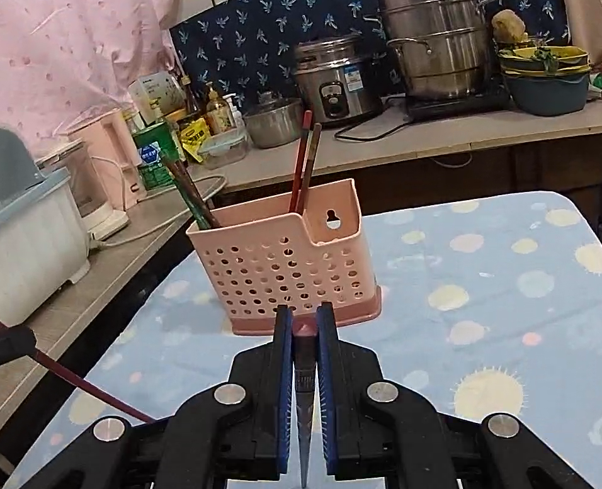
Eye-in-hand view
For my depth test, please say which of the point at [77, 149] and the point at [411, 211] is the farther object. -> The point at [77, 149].
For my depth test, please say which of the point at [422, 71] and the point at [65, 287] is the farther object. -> The point at [422, 71].
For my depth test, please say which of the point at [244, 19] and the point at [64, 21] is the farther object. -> The point at [244, 19].
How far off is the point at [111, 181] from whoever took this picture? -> 871 millimeters.
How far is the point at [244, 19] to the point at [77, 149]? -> 839 millimeters.
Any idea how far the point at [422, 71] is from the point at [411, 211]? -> 484 millimeters.
